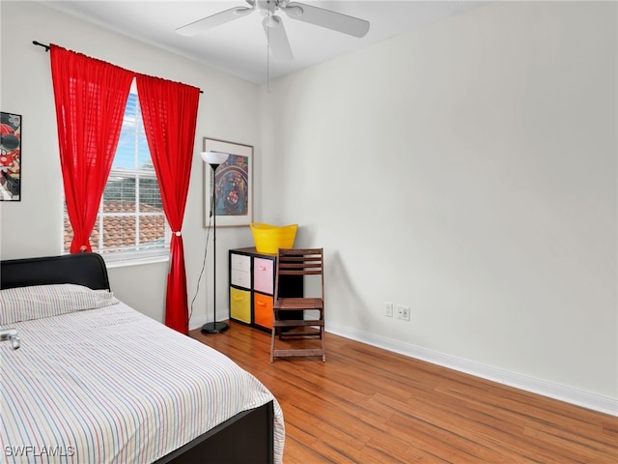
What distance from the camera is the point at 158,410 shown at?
49.3 inches

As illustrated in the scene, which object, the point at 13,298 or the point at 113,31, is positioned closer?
the point at 13,298

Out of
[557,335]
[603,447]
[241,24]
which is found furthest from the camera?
[241,24]

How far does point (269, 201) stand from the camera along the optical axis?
161 inches

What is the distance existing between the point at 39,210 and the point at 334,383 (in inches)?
96.4

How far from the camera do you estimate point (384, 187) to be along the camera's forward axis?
3125mm

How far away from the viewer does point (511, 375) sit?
252 cm

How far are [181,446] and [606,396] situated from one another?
2468mm

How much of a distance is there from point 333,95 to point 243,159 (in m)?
1.22

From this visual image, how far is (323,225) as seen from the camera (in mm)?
3604

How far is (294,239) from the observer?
151 inches

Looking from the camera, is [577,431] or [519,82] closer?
[577,431]

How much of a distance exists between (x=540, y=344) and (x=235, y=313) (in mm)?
2776

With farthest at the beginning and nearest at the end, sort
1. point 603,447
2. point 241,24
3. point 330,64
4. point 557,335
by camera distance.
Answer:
point 330,64
point 241,24
point 557,335
point 603,447

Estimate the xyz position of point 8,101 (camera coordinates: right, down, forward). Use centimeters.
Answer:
(-204, -89, 241)

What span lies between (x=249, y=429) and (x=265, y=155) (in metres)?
3.14

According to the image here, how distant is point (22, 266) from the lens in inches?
92.2

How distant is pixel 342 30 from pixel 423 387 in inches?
94.2

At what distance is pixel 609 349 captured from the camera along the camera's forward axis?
7.14ft

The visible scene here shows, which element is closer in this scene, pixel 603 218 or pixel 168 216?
pixel 603 218

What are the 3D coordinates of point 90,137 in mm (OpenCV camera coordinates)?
(-1678, -722, 2729)

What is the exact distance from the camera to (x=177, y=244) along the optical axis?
331 cm

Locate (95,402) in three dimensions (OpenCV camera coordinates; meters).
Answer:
(-0.74, 0.59, 1.23)
